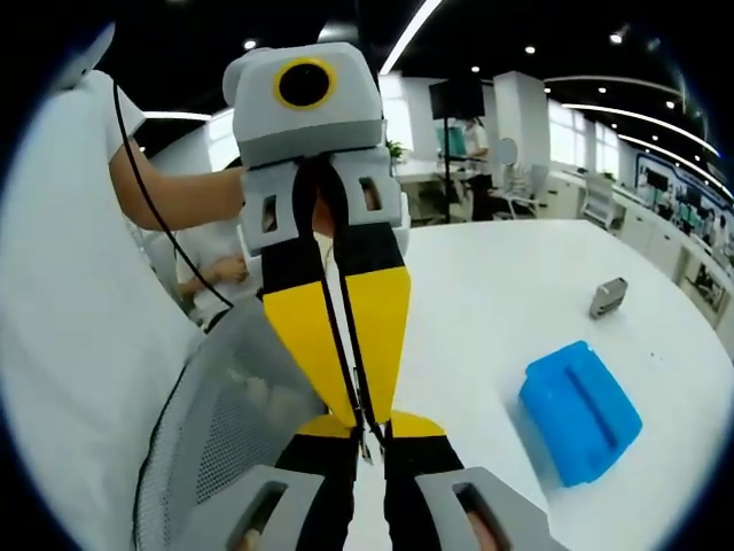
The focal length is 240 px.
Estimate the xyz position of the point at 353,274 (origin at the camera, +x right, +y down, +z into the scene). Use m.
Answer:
(-0.006, -0.007, 0.091)

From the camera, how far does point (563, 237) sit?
0.62 m

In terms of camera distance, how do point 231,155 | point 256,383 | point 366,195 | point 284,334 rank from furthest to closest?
point 231,155
point 256,383
point 366,195
point 284,334

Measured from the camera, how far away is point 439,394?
11.04 inches

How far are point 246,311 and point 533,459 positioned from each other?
384mm

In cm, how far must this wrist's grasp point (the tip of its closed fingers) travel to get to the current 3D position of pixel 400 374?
20.0

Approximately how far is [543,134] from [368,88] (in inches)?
183.12

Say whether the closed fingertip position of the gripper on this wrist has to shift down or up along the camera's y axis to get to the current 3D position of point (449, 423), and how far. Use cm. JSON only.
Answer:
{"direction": "down", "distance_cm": 8.9}

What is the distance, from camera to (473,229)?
70.7 centimetres

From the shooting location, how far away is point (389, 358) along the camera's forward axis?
0.09 meters

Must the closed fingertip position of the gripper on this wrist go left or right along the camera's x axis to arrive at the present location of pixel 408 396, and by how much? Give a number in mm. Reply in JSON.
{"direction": "right", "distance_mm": 45}

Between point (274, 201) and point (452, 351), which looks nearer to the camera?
point (274, 201)

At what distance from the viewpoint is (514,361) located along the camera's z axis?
29.8 cm

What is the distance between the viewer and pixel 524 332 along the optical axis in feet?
1.11

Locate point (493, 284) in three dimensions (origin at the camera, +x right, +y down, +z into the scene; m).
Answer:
(0.256, -0.021, 0.454)

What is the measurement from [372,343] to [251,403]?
22.7 centimetres

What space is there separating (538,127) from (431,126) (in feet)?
6.38

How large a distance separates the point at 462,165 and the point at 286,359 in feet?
7.94

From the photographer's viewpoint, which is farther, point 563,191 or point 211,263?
point 563,191

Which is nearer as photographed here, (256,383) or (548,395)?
(548,395)

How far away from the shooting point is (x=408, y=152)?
3.77 m

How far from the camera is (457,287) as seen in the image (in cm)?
46.1

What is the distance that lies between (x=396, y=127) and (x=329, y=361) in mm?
4514

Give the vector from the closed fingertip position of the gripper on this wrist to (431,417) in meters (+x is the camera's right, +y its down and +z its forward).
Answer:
(0.070, 0.085, 0.131)

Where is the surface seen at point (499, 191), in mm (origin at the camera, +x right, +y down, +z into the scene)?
(1256, -1000, 1953)

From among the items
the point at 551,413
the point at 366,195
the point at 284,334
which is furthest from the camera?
the point at 551,413

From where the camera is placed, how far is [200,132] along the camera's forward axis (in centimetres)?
280.4
